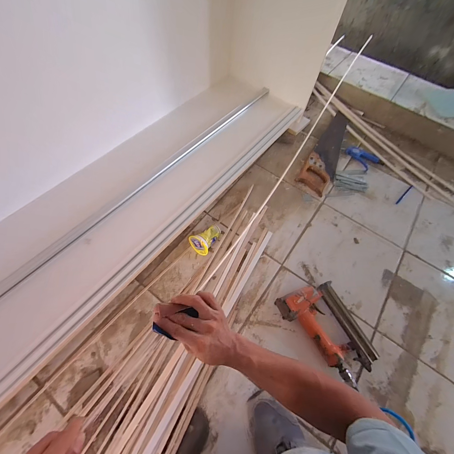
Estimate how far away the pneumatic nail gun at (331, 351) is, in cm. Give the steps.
Opposite edges: (293, 291), (357, 389)
Actual span ≈ 30.9 cm
Apparent span = √((357 - 293)² + (389 - 291)²) = 117 px
Focal length ≈ 220 px
Distance = focal length · actual span / apparent span = 220 · 30.9 / 117 = 58.1 cm
